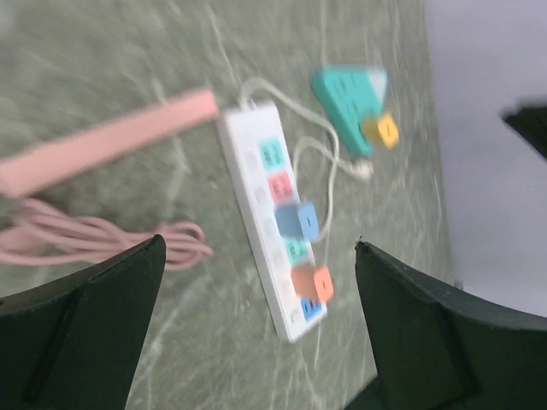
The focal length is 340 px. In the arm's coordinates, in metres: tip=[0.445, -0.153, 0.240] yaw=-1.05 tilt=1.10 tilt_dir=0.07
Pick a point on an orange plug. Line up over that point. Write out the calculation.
Orange plug: at (312, 281)
Going straight down, the gripper lands at: (126, 233)
Offset right in the picture: about 0.207 m
Offset up in the picture: about -0.059 m
Picture right, in the arm's axes = (cos(yaw), sin(yaw)) = (cos(-1.05), sin(-1.05)) = (0.498, -0.867)
Picture up, in the arm's axes = (-sin(yaw), cos(yaw)) = (0.867, 0.498)
Move = offset right * picture right + offset up * picture up = 0.207 * (0.498, -0.867) + (-0.059) * (0.867, 0.498) = (0.052, -0.209) m
Goal = tip + move = (0.445, -0.153) + (0.052, -0.209) = (0.497, -0.362) m
Length of the move = sqrt(0.052^2 + (-0.209)^2) = 0.215 m
Lined up before the move (within 0.02 m)? 0.215 >= 0.02, so no
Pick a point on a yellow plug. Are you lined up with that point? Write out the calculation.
Yellow plug: at (380, 130)
Going straight down, the gripper lands at: (126, 233)
Offset right in the picture: about 0.329 m
Offset up in the picture: about 0.146 m
Picture right, in the arm's axes = (cos(yaw), sin(yaw)) = (cos(-1.05), sin(-1.05)) = (0.498, -0.867)
Picture up, in the arm's axes = (-sin(yaw), cos(yaw)) = (0.867, 0.498)
Move = offset right * picture right + offset up * picture up = 0.329 * (0.498, -0.867) + 0.146 * (0.867, 0.498) = (0.290, -0.213) m
Goal = tip + move = (0.445, -0.153) + (0.290, -0.213) = (0.735, -0.366) m
Length of the move = sqrt(0.290^2 + (-0.213)^2) = 0.360 m
Lined up (within 0.02 m)? 0.360 >= 0.02, so no
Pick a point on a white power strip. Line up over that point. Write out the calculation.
White power strip: at (253, 143)
Going straight down, the gripper lands at: (126, 233)
Offset right in the picture: about 0.139 m
Offset up in the picture: about 0.104 m
Picture right, in the arm's axes = (cos(yaw), sin(yaw)) = (cos(-1.05), sin(-1.05)) = (0.498, -0.867)
Picture up, in the arm's axes = (-sin(yaw), cos(yaw)) = (0.867, 0.498)
Move = offset right * picture right + offset up * picture up = 0.139 * (0.498, -0.867) + 0.104 * (0.867, 0.498) = (0.159, -0.069) m
Goal = tip + move = (0.445, -0.153) + (0.159, -0.069) = (0.604, -0.222) m
Length of the move = sqrt(0.159^2 + (-0.069)^2) = 0.173 m
Lined up before the move (within 0.02 m)? 0.173 >= 0.02, so no
